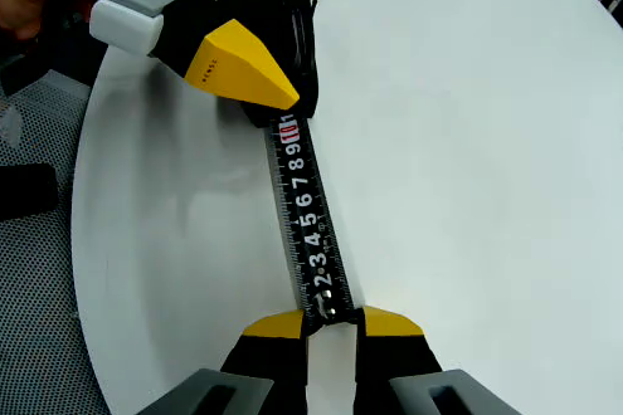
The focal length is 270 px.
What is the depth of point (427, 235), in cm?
13.9
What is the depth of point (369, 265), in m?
0.134
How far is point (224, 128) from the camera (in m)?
0.160
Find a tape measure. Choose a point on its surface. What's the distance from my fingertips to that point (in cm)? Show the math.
Where the fingertips would meet: pixel (339, 300), depth: about 12.5 cm
Tape measure: pixel (308, 234), depth: about 12.2 cm
Forward = object depth - fingertip depth = 12.2 - 12.5 = -0.3 cm
Right of the fingertips: about -1.5 cm
Down from the fingertips: about -3.6 cm
Total distance = sqrt(forward^2 + right^2 + down^2) = sqrt((-0.3)^2 + (-1.5)^2 + (-3.6)^2) = 3.9 cm
